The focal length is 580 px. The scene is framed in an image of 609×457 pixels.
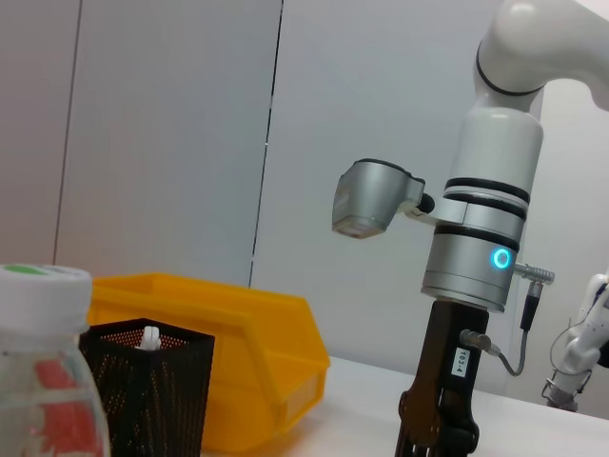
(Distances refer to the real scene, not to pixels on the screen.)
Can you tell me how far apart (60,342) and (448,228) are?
1.110ft

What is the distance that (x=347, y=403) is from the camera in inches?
26.02

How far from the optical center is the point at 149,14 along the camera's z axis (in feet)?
2.151

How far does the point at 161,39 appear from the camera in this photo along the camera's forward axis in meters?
0.679

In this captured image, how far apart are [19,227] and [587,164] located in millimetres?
2372

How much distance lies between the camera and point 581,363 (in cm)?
180.3

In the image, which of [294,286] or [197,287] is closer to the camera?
[197,287]

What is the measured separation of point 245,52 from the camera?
85.0 cm

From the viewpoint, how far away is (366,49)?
883 mm

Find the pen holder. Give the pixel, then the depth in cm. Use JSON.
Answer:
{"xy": [144, 390], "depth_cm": 36.9}

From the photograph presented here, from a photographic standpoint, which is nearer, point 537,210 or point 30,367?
point 30,367

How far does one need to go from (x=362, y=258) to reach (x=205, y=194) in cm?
25.7

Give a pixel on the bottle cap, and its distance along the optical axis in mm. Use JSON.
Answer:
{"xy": [38, 278], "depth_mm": 187}

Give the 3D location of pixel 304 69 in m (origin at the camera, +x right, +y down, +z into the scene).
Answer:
(0.011, -0.254, 0.915)

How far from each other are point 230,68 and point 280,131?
146 millimetres

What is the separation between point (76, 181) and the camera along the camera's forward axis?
586 millimetres

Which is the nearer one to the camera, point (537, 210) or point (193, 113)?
point (193, 113)

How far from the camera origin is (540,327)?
242.1 centimetres

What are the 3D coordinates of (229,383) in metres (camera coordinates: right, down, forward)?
(-0.056, 0.125, 0.477)
